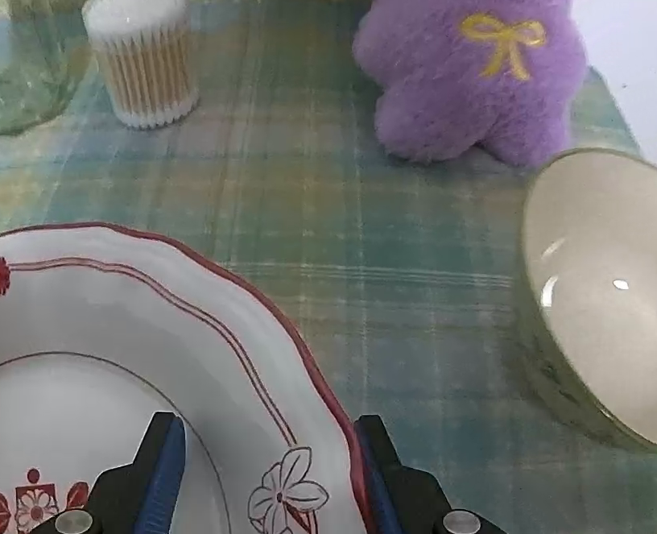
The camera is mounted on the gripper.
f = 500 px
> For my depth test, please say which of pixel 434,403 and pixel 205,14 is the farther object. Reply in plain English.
Comparing pixel 434,403 with pixel 205,14, the object at greater depth is pixel 205,14.
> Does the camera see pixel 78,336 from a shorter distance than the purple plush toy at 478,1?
yes
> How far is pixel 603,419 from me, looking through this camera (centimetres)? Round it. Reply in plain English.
Along the camera's viewing axis, pixel 603,419 is 13 centimetres out.
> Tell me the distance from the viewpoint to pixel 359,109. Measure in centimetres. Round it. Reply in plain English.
The camera is separated from pixel 359,109 by 29 centimetres.
